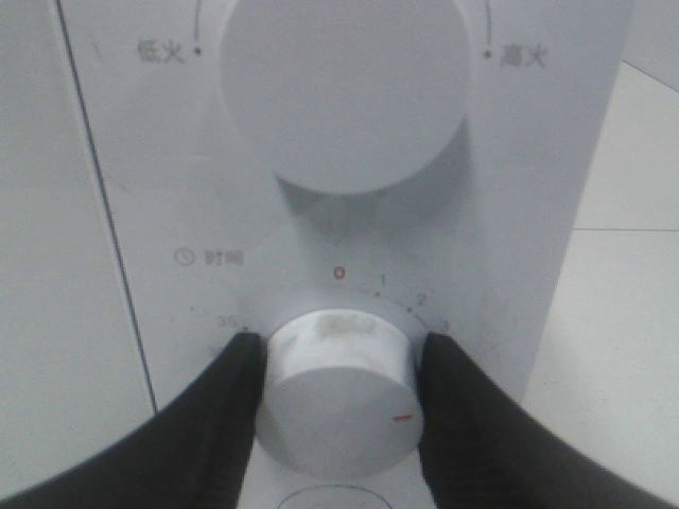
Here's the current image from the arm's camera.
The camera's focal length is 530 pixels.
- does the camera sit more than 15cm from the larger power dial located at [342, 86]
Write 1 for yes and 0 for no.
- 0
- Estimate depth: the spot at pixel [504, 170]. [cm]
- 9.9cm
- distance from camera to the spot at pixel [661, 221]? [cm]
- 41.2cm
